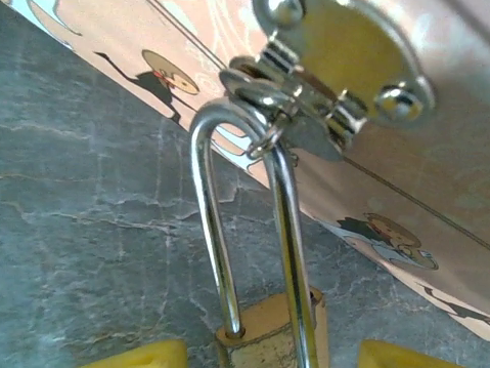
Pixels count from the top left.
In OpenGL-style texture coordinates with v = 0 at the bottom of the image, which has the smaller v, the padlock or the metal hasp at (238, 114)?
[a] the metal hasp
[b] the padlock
[b] the padlock
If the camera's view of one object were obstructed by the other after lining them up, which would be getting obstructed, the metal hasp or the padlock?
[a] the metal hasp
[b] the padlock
[b] the padlock
